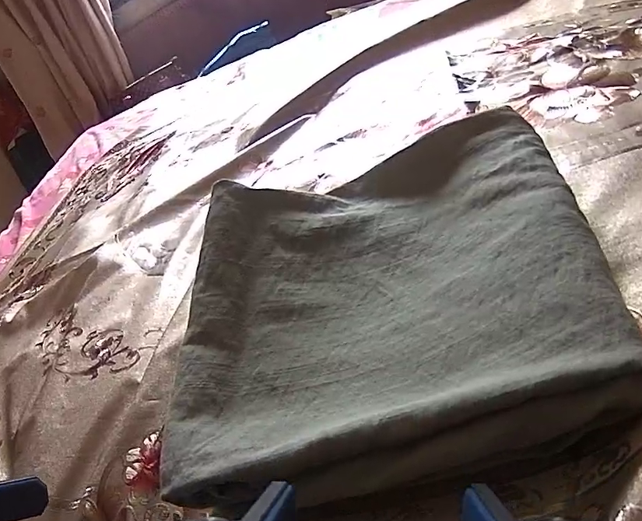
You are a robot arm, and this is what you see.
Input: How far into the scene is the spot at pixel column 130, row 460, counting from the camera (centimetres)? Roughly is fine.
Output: 29
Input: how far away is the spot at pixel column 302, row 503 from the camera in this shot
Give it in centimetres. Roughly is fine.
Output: 19
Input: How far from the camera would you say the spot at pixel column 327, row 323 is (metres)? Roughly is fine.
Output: 0.26
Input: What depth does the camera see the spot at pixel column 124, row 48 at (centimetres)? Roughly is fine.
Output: 227
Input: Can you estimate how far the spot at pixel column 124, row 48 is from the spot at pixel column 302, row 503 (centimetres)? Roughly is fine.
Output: 245
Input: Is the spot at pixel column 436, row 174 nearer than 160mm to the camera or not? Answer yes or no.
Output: no
